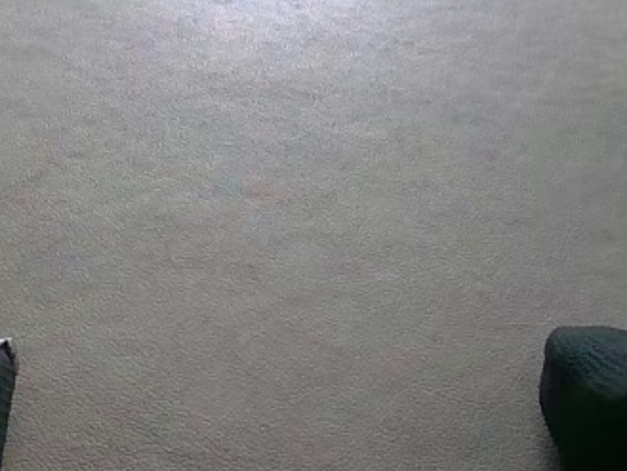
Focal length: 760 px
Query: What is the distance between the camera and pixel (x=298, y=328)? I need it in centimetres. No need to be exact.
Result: Maybe 11cm.
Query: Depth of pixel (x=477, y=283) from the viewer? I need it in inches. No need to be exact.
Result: It's about 5in away.
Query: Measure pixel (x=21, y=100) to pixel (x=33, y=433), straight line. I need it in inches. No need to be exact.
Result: I'd say 3in.
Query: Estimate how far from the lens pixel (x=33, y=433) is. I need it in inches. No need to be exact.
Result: Depth: 4in.
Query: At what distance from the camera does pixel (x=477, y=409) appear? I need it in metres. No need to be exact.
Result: Somewhere near 0.10m.
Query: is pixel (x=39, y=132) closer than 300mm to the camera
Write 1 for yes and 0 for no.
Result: 1
